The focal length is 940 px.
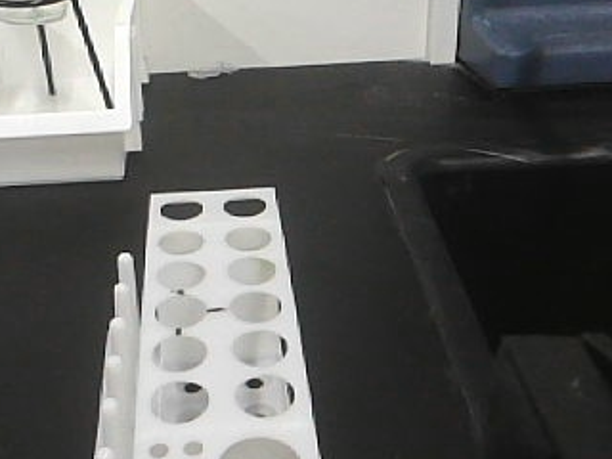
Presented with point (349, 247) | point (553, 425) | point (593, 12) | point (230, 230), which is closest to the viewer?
point (553, 425)

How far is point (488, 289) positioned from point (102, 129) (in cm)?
33.9

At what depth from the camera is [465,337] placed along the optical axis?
56.4 centimetres

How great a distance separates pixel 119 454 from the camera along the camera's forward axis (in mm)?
385

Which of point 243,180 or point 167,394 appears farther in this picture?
point 243,180

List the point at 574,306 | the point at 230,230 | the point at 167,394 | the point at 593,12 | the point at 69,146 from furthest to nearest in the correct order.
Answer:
the point at 593,12, the point at 574,306, the point at 69,146, the point at 230,230, the point at 167,394

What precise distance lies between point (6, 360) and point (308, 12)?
1.552 ft

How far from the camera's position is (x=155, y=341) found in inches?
16.08

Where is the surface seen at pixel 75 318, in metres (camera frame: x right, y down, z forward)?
(-0.140, 0.054, 0.578)

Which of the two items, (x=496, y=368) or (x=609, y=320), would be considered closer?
(x=496, y=368)

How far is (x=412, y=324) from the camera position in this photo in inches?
22.66

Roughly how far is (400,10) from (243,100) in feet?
0.582

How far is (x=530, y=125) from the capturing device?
2.599ft

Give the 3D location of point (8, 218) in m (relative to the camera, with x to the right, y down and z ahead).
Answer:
(-0.213, -0.007, 0.674)

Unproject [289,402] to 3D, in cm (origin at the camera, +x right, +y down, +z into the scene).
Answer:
(-0.6, 6.8, 38.4)

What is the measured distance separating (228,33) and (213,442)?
59.1 centimetres

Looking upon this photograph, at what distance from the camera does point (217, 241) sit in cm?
47.2

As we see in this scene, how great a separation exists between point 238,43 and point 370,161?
226mm

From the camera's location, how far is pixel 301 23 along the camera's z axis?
0.889 meters

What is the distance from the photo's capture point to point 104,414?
401mm

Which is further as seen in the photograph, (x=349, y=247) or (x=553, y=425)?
(x=349, y=247)

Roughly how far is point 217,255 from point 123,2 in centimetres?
34.7

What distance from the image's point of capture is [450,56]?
90.5cm
